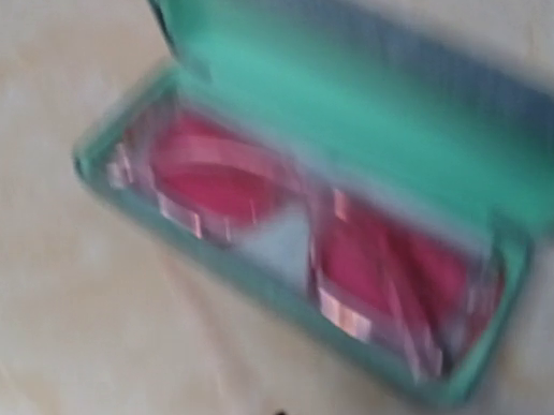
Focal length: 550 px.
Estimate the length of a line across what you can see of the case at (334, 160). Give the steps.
Physical size ~ 16.2 cm
Edge pixels: (165, 64), (529, 271)
Size in the image = sqrt((529 - 165)**2 + (271 - 64)**2) = 419 px
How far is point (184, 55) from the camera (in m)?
0.22
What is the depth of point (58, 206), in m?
0.21
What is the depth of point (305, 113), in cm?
20.0
